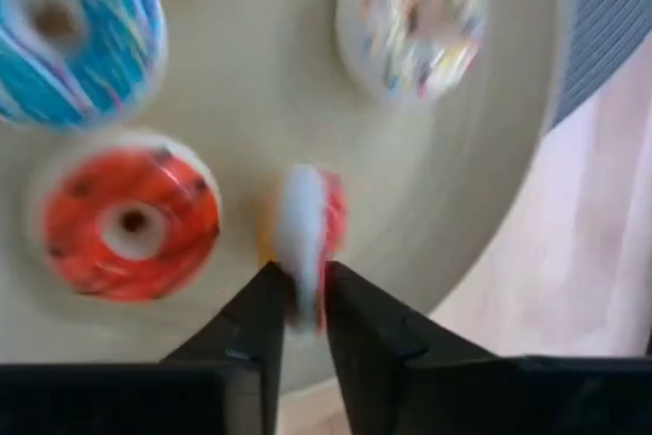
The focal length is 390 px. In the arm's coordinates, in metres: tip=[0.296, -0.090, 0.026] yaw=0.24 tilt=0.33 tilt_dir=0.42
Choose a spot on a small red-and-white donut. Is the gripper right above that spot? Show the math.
Small red-and-white donut: pixel (304, 242)
Where the gripper would land: (277, 245)
Offset right in the image ≈ -0.005 m, ignoring height (the point only appears right of the landing spot because of the viewpoint)
Offset up in the image ≈ 0.016 m
Image right, in the arm's axes = (cos(yaw), sin(yaw)) = (cos(0.24), sin(0.24)) = (0.971, 0.238)
Image up, in the arm's axes = (-sin(yaw), cos(yaw)) = (-0.238, 0.971)
Move = offset right × image right + offset up × image up = -0.005 × (0.971, 0.238) + 0.016 × (-0.238, 0.971) = (-0.009, 0.014) m
Target = tip + move = (0.296, -0.090) + (-0.009, 0.014) = (0.287, -0.076) m
Length of the move = √((-0.009)² + 0.014²) = 0.017 m
Lined up (within 0.02 m)? 0.017 < 0.02, so yes
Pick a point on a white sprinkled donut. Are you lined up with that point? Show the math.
White sprinkled donut: pixel (409, 44)
Where the gripper would land: (277, 245)
Offset right in the image ≈ 0.035 m
Offset up in the image ≈ 0.064 m
Image right, in the arm's axes = (cos(yaw), sin(yaw)) = (cos(0.24), sin(0.24)) = (0.971, 0.238)
Image up, in the arm's axes = (-sin(yaw), cos(yaw)) = (-0.238, 0.971)
Move = offset right × image right + offset up × image up = 0.035 × (0.971, 0.238) + 0.064 × (-0.238, 0.971) = (0.019, 0.070) m
Target = tip + move = (0.296, -0.090) + (0.019, 0.070) = (0.315, -0.020) m
Length of the move = √(0.019² + 0.070²) = 0.073 m
Lined up (within 0.02 m)? 0.073 ≥ 0.02, so no
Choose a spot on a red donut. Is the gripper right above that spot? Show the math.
Red donut: pixel (131, 222)
Where the gripper would land: (277, 245)
Offset right in the image ≈ -0.046 m
Offset up in the image ≈ 0.018 m
Image right, in the arm's axes = (cos(yaw), sin(yaw)) = (cos(0.24), sin(0.24)) = (0.971, 0.238)
Image up, in the arm's axes = (-sin(yaw), cos(yaw)) = (-0.238, 0.971)
Move = offset right × image right + offset up × image up = -0.046 × (0.971, 0.238) + 0.018 × (-0.238, 0.971) = (-0.049, 0.007) m
Target = tip + move = (0.296, -0.090) + (-0.049, 0.007) = (0.247, -0.083) m
Length of the move = √((-0.049)² + 0.007²) = 0.049 m
Lined up (within 0.02 m)? 0.049 ≥ 0.02, so no
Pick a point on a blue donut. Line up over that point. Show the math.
Blue donut: pixel (41, 48)
Where the gripper would land: (277, 245)
Offset right in the image ≈ -0.059 m
Offset up in the image ≈ 0.060 m
Image right, in the arm's axes = (cos(yaw), sin(yaw)) = (cos(0.24), sin(0.24)) = (0.971, 0.238)
Image up, in the arm's axes = (-sin(yaw), cos(yaw)) = (-0.238, 0.971)
Move = offset right × image right + offset up × image up = -0.059 × (0.971, 0.238) + 0.060 × (-0.238, 0.971) = (-0.072, 0.044) m
Target = tip + move = (0.296, -0.090) + (-0.072, 0.044) = (0.224, -0.046) m
Length of the move = √((-0.072)² + 0.044²) = 0.084 m
Lined up to begin with (within 0.02 m)? 0.084 ≥ 0.02, so no
